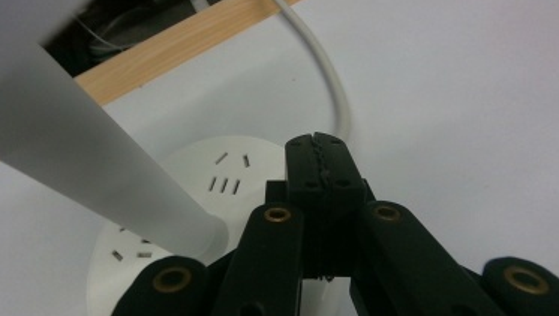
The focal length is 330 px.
Q1. What's farther from the viewpoint: the slanted white stem at [77, 158] or point [48, 252]?
A1. Point [48, 252]

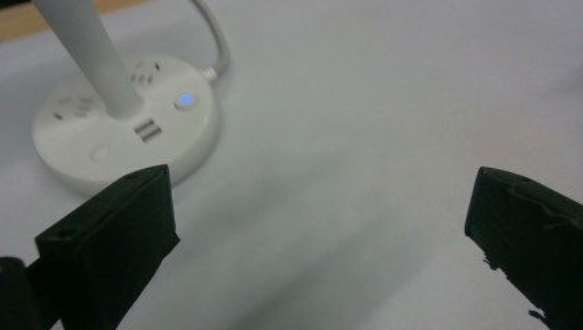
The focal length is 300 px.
Q2. What's farther from the viewpoint: point [242, 92] or the blue-lit button at [183, 101]?
A2. Point [242, 92]

